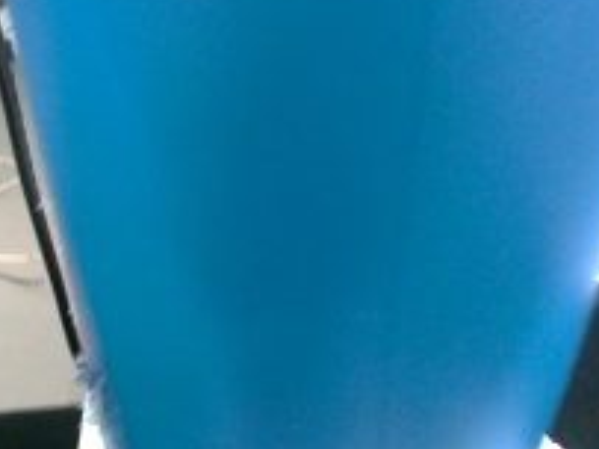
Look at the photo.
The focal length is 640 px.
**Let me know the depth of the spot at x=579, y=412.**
about 93 millimetres

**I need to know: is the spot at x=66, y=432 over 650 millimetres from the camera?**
no

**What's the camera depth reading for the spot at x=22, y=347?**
about 1253 millimetres

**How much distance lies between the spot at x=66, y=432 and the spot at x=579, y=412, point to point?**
about 407 millimetres

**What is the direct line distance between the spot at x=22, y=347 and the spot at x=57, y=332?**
about 80 millimetres

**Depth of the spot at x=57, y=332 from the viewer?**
about 1289 millimetres

